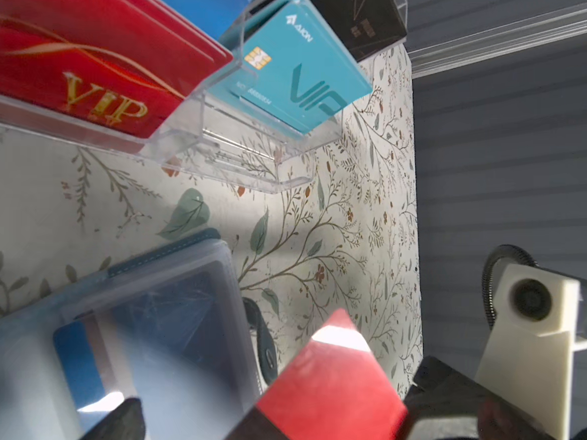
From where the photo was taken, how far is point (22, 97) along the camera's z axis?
0.110 meters

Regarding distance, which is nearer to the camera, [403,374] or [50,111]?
[50,111]

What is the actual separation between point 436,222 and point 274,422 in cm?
65.9

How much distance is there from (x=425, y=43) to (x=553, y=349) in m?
0.673

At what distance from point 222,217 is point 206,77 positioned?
0.083 metres

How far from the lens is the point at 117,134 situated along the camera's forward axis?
133 millimetres

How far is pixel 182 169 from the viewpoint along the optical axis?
17.4 centimetres

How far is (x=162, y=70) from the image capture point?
122 mm

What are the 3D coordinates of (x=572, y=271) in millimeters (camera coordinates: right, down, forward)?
(486, 83, 561)

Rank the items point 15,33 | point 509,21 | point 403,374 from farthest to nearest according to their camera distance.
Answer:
point 509,21 > point 403,374 > point 15,33

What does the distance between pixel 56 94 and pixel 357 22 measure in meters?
0.139

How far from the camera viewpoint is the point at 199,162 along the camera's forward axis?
0.184 m

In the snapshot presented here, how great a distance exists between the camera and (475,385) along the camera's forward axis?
0.595 ft

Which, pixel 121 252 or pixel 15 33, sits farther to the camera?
pixel 121 252

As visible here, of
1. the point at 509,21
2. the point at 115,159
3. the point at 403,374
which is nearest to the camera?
the point at 115,159

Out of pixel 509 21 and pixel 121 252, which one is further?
pixel 509 21

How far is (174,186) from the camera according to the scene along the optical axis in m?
0.172

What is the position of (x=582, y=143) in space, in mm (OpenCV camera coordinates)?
(510, -126, 567)

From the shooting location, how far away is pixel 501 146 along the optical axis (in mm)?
634

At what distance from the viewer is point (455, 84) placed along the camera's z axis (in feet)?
2.270

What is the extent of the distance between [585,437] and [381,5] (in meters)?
0.276

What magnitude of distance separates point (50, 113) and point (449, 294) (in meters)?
0.697

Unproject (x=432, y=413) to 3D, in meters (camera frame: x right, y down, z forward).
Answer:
(0.059, 0.076, 0.138)
